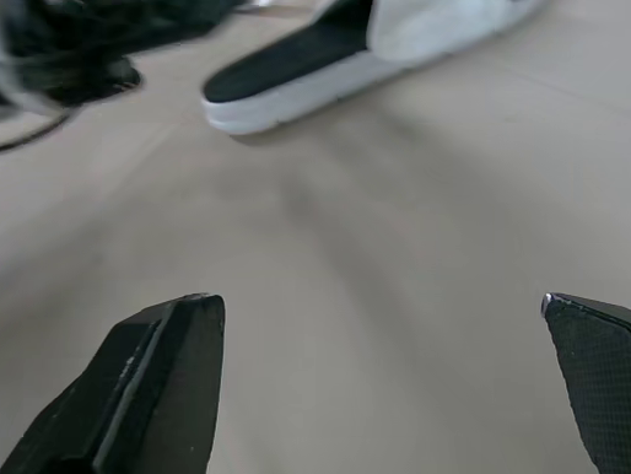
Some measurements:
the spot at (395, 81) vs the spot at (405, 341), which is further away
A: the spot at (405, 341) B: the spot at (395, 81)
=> B: the spot at (395, 81)
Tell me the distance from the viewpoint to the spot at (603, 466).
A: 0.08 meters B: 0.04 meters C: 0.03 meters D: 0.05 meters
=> A: 0.08 meters
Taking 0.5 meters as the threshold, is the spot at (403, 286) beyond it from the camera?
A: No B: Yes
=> A: No
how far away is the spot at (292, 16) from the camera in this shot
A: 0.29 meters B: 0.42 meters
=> B: 0.42 meters
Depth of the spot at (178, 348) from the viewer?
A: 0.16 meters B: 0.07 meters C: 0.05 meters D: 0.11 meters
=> B: 0.07 meters
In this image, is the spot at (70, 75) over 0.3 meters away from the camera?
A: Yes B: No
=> B: No
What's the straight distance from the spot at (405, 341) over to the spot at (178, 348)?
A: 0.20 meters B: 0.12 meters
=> B: 0.12 meters
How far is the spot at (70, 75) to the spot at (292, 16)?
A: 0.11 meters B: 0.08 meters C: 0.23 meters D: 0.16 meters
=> C: 0.23 meters
